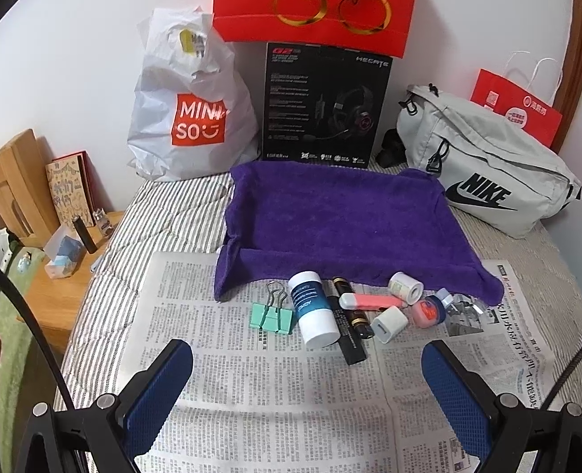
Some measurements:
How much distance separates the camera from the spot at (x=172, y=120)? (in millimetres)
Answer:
382 mm.
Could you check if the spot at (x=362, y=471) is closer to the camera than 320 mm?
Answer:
Yes.
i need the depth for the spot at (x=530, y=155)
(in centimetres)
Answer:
36.0 cm.
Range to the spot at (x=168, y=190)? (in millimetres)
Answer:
449 mm.
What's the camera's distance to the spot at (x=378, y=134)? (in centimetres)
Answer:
57.3 cm.
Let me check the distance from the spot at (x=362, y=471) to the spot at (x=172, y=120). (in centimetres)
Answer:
51.1 cm.
